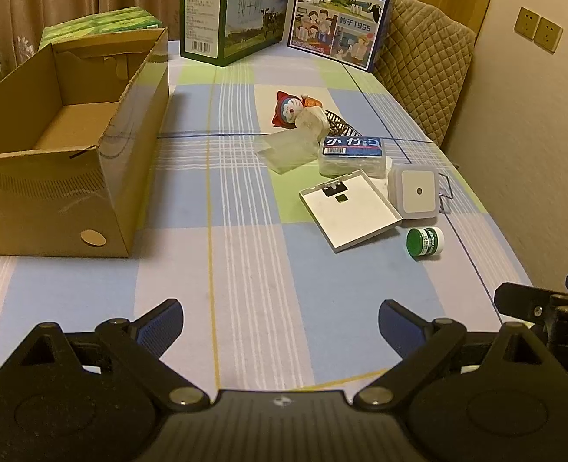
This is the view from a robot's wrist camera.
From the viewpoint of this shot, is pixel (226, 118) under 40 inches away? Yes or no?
yes
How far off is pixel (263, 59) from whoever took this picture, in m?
0.657
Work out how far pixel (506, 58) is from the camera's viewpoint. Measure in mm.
713
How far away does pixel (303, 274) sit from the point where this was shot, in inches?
12.1
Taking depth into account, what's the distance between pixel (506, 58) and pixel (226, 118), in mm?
883
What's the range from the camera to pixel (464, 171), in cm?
100.2
